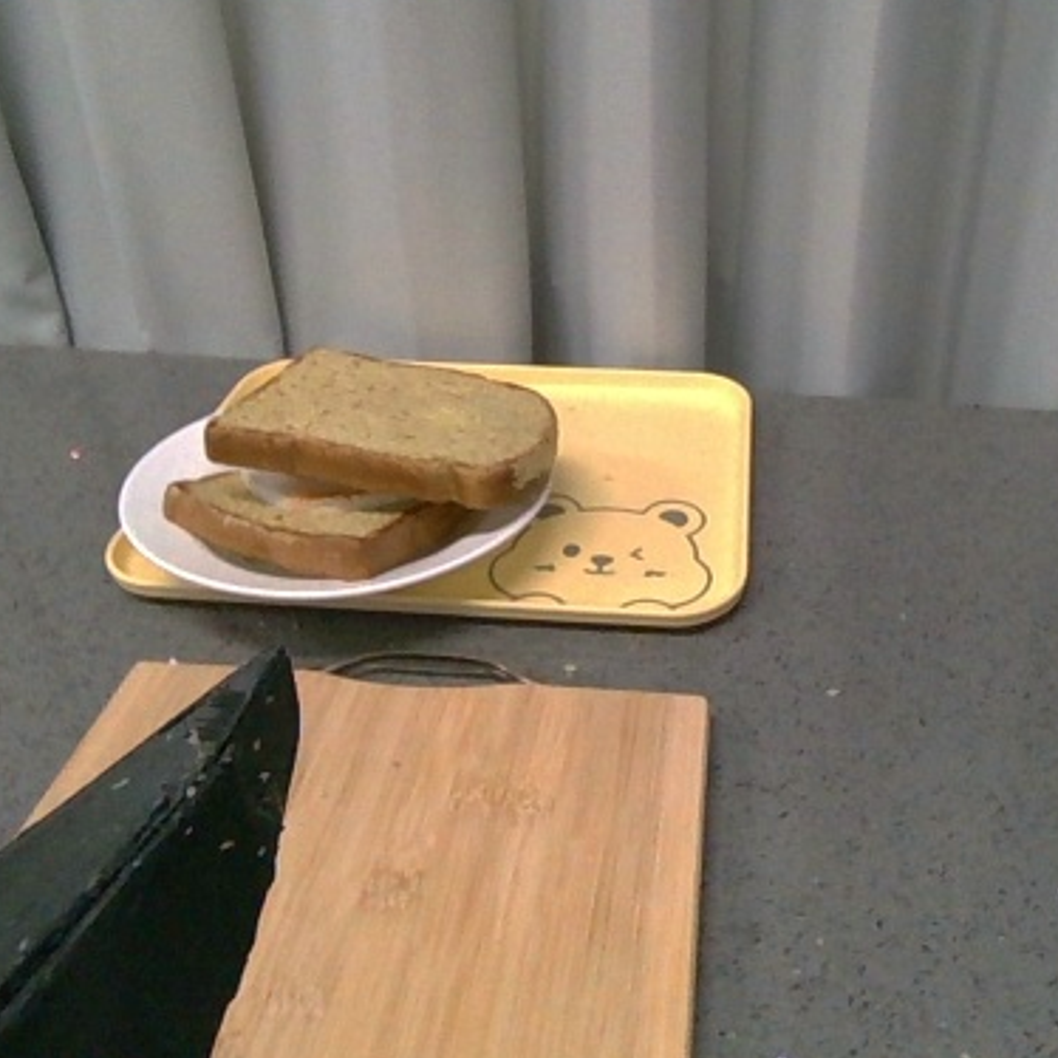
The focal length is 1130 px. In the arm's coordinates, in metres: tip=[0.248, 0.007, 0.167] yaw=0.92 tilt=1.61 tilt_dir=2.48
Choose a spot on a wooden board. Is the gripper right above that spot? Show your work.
Wooden board: pixel (462, 864)
Going straight down, the gripper lands: below the image
Gap right in the image ≈ -0.076 m
Gap up in the image ≈ 0.189 m
Image right, in the arm's axes = (cos(yaw), sin(yaw)) = (cos(0.92), sin(0.92)) = (0.606, 0.796)
Image up, in the arm's axes = (-sin(yaw), cos(yaw)) = (-0.796, 0.606)
Move = gap right * image right + gap up * image up = -0.076 * (0.606, 0.796) + 0.189 * (-0.796, 0.606) = (-0.197, 0.054) m
Goal = tip + move = (0.248, 0.007) + (-0.197, 0.054) = (0.051, 0.061) m
Length of the move = sqrt((-0.197)^2 + 0.054^2) = 0.204 m
Lined up (within 0.02 m)? 0.204 >= 0.02, so no
